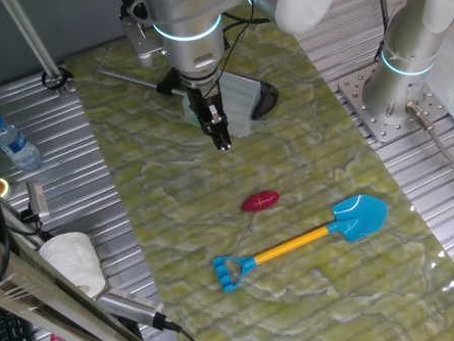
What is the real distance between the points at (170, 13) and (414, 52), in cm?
57.8
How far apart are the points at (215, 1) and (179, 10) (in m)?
0.06
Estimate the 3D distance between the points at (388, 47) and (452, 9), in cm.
17.2
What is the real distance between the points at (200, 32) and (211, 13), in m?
0.03
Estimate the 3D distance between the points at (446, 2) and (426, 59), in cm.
17.1
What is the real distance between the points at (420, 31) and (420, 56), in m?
0.07
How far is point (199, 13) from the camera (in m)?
0.65
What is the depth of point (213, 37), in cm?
70.4
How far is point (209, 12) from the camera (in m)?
0.66
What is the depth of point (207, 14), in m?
0.66
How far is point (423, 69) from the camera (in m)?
1.08
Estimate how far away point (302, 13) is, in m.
0.62
